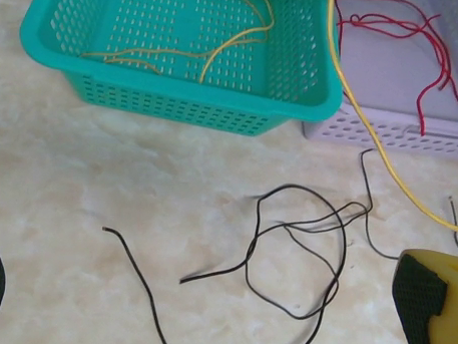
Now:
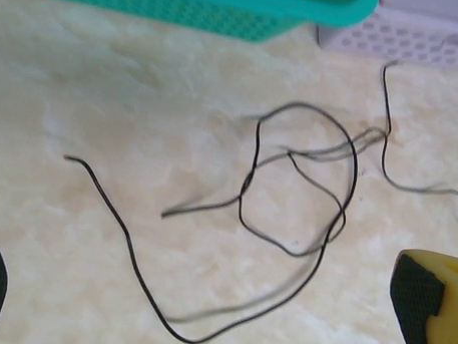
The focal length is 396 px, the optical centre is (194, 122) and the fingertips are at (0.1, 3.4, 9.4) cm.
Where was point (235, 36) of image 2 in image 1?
[235, 131]
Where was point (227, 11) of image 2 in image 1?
[228, 112]
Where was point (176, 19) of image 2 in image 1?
[188, 119]
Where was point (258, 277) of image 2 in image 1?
[266, 339]
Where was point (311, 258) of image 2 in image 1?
[311, 320]
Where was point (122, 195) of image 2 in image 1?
[146, 263]
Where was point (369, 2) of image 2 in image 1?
[335, 102]
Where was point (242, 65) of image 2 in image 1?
[242, 154]
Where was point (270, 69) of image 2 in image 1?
[265, 157]
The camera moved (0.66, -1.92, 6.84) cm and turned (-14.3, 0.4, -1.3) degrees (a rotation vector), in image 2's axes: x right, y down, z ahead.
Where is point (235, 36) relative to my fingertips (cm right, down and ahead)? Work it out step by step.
Same point in image 1: (235, 131)
Lens distortion: small
Corrected for the turn = (235, 131) rotated by (14.3, -0.4, 1.3) degrees = (234, 32)
Shift in y = 32 - 36 = -4 px, too small to triangulate
Estimated depth ≈ 32.4 cm
Right of the camera = (x - centre x) * depth / focal length = (235 - 194) * 32.4 / 396 = 3.4 cm
Down from the camera = (y - centre y) * depth / focal length = (36 - 122) * 32.4 / 396 = -7.0 cm
Offset = (right, down, depth) - fingertips = (3.4, -7.0, 32.4) - (0.1, 3.4, 9.4) = (3.3, -10.4, 23.0) cm
Would the fingertips close on that exact spot? no
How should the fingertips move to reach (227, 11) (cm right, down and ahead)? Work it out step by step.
Same point in image 1: (228, 112)
Lens distortion: small
Corrected for the turn = (228, 112) rotated by (14.3, -0.4, 1.3) degrees = (228, 11)
Shift in x = 228 - 227 = 1 px, too small to triangulate
Estimated depth ≈ 26.6 cm
Right of the camera = (x - centre x) * depth / focal length = (227 - 194) * 26.6 / 396 = 2.2 cm
Down from the camera = (y - centre y) * depth / focal length = (11 - 122) * 26.6 / 396 = -7.5 cm
Offset = (right, down, depth) - fingertips = (2.2, -7.5, 26.6) - (0.1, 3.4, 9.4) = (2.1, -10.9, 17.2) cm
Would the fingertips close on that exact spot? no
